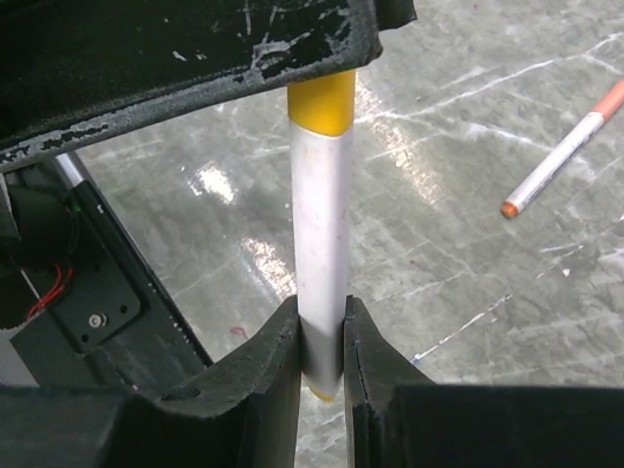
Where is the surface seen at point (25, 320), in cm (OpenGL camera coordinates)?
(-23.2, -7.1, -38.6)

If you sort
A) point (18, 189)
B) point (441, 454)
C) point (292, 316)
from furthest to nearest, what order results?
point (18, 189), point (292, 316), point (441, 454)

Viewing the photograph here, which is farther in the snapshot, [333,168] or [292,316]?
[292,316]

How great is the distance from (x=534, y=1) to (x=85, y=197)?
375 millimetres

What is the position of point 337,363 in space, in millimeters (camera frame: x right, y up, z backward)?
(7, -38, -133)

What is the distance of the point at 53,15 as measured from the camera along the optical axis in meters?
0.078

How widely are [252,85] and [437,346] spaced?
0.967 feet

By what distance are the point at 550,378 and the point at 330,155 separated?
29.9 cm

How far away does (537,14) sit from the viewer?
33.1 centimetres

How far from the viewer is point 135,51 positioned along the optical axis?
7.9cm

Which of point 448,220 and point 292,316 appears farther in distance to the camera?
point 448,220

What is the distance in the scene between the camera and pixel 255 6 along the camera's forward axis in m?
0.071

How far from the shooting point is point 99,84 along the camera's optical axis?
0.271 feet

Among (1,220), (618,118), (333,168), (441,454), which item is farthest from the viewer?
(618,118)

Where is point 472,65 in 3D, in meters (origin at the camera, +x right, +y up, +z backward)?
(0.118, 0.124, -0.338)

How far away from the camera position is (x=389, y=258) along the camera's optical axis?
1.121ft

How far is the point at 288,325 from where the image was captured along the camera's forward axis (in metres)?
0.113

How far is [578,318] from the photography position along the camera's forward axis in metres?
0.315

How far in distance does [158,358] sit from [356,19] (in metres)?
0.350

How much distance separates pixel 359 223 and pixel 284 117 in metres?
0.101

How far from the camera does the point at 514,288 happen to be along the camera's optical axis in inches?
12.76

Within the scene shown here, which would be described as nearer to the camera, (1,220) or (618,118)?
(1,220)

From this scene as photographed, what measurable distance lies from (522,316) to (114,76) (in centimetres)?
31.5
